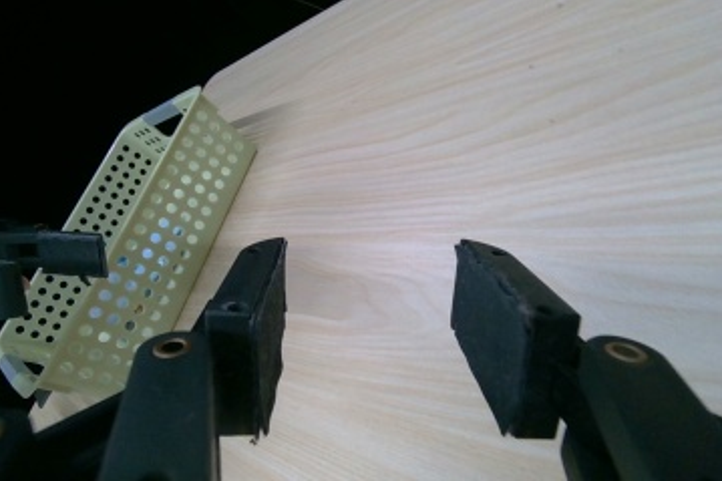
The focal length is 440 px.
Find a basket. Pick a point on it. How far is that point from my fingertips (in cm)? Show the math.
Where the fingertips would meet: pixel (361, 264), depth ≈ 11.2 cm
Basket: pixel (163, 186), depth ≈ 38.2 cm
Ahead = object depth − fingertip depth = 38.2 − 11.2 = 27.0 cm
Right of the fingertips ≈ -15.1 cm
Down from the fingertips ≈ -5.3 cm
Distance = √(ahead² + right² + down²) = √(27.0² + (-15.1)² + (-5.3)²) = 31.4 cm
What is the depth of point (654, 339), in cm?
15.6
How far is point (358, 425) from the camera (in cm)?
21.9
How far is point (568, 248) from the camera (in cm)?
19.1
